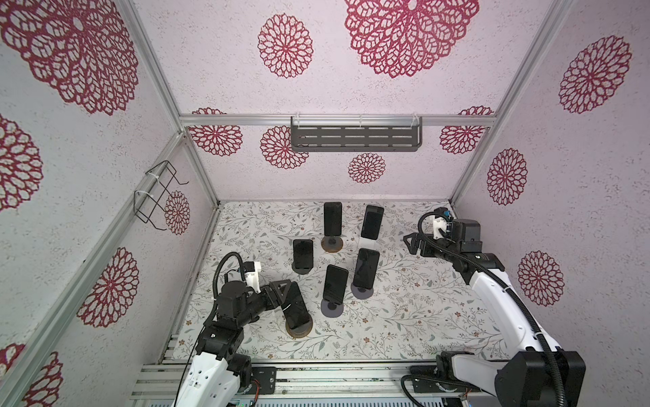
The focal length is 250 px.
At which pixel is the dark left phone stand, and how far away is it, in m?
(299, 267), 0.961 m
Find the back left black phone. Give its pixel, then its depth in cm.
(332, 214), 97.6 cm
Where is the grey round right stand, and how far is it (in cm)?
(360, 292), 93.7 cm
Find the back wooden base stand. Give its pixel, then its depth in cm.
(330, 244), 107.4 cm
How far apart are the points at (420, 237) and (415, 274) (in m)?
0.304
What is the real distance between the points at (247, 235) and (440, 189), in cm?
95.5
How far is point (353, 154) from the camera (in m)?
1.092
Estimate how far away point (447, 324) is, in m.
0.867
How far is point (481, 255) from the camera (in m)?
0.579
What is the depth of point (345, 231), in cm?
112.4
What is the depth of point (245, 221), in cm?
116.1
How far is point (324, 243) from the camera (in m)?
1.074
